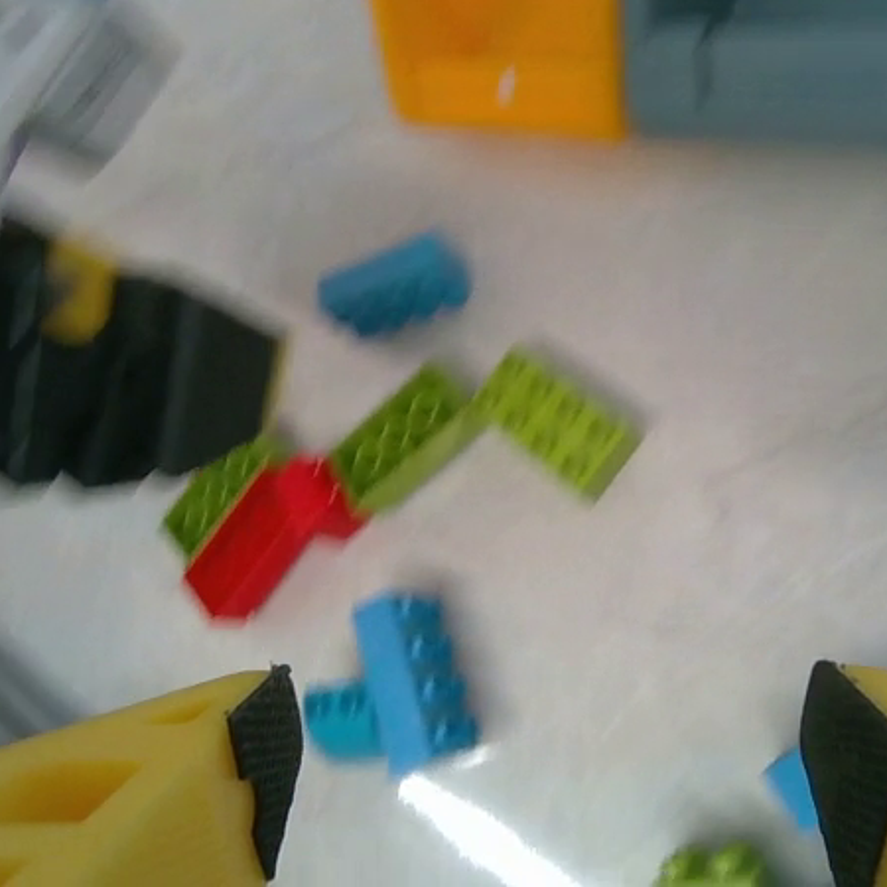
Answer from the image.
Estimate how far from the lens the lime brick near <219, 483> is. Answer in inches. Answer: 14.1 in
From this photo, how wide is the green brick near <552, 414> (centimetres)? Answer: 3.1 cm
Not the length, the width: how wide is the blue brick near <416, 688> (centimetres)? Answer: 3.3 cm
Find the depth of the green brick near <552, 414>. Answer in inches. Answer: 11.8 in
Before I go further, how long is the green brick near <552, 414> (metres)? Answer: 0.064 m
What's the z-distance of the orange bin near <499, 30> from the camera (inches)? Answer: 15.5 in
